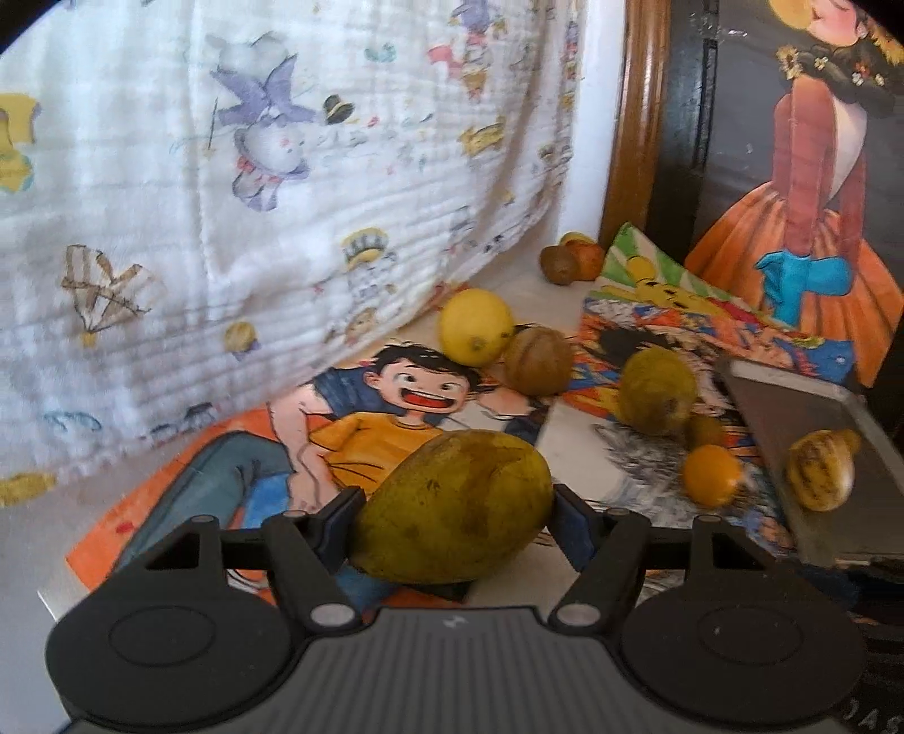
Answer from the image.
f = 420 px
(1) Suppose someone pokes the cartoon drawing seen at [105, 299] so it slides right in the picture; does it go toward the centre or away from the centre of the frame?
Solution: toward the centre
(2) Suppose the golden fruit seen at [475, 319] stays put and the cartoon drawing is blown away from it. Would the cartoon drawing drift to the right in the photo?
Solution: no
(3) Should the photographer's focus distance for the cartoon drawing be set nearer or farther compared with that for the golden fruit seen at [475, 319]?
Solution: nearer
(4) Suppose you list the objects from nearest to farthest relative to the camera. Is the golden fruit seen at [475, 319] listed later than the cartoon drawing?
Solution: yes
